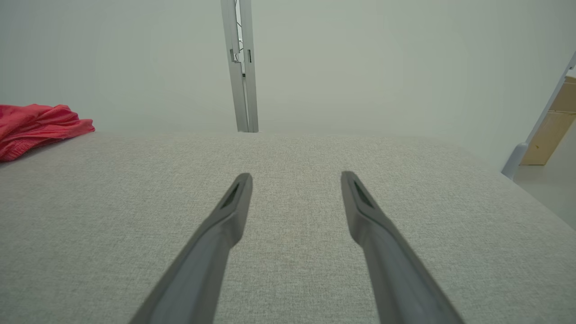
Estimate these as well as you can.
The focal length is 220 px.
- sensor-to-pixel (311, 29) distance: 62.3 centimetres
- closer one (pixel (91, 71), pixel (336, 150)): Pixel (336, 150)
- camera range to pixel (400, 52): 64.1 centimetres
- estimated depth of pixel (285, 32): 63.0 centimetres
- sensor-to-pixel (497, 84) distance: 66.8 centimetres
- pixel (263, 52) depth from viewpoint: 66.1 centimetres
